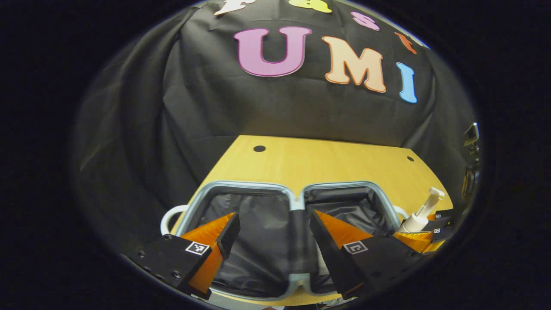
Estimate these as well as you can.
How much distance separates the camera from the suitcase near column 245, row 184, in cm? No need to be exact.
about 30 cm
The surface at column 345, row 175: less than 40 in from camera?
yes
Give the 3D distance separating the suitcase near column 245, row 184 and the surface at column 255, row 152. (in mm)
about 273 mm
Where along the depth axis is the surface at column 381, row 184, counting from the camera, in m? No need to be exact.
about 0.38 m
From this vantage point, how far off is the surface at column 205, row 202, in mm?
about 268 mm
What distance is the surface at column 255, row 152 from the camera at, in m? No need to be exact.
about 0.56 m
